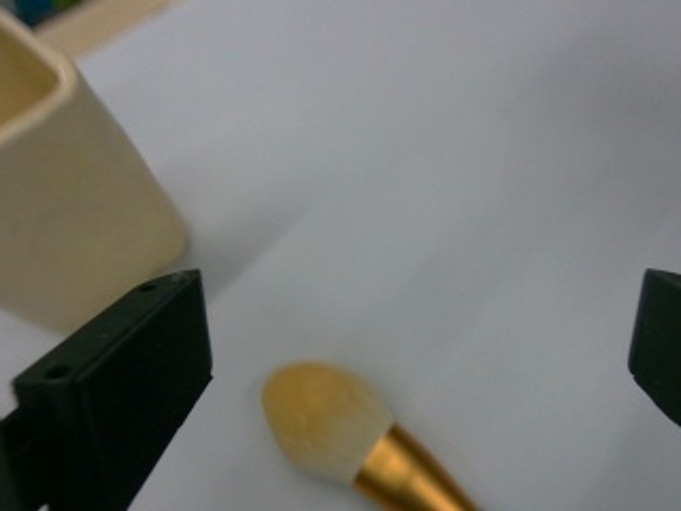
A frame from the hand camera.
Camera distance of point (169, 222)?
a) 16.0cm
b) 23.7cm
b
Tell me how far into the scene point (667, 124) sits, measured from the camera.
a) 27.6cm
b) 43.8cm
a
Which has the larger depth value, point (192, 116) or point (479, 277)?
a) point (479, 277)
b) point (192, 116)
b
